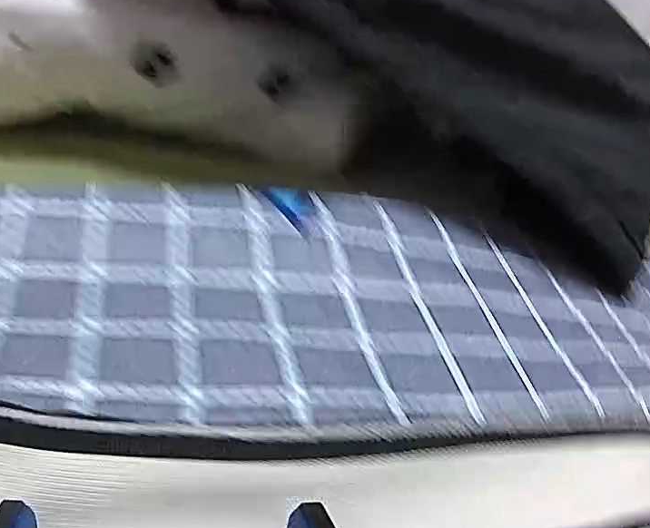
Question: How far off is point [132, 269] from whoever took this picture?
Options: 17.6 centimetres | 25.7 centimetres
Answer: 25.7 centimetres

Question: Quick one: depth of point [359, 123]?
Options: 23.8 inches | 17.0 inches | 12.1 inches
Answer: 17.0 inches

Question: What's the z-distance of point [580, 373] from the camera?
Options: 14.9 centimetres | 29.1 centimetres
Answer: 29.1 centimetres

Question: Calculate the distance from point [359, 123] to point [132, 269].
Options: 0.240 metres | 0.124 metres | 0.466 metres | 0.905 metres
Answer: 0.240 metres

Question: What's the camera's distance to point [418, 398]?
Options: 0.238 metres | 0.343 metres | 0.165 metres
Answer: 0.238 metres

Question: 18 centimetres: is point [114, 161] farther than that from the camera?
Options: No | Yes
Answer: Yes

